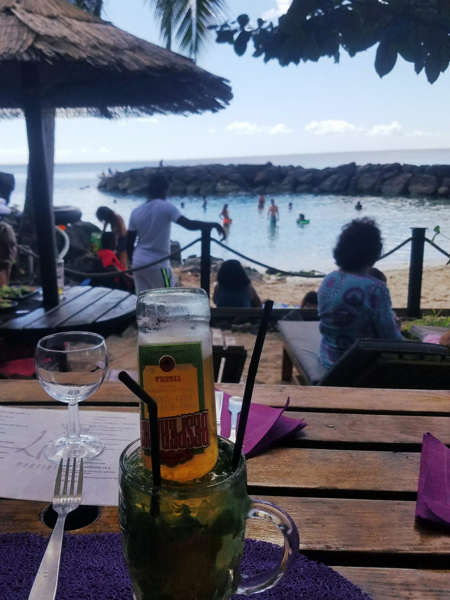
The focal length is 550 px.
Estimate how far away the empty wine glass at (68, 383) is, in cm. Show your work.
Edge pixels: (69, 332), (84, 460)
True span ≈ 16.0 cm
Span in pixels = √((84 − 69)² + (460 − 332)²) = 129 px
Distance = focal length × true span ÷ span in pixels = 550 × 16.0 ÷ 129 = 68.2 cm
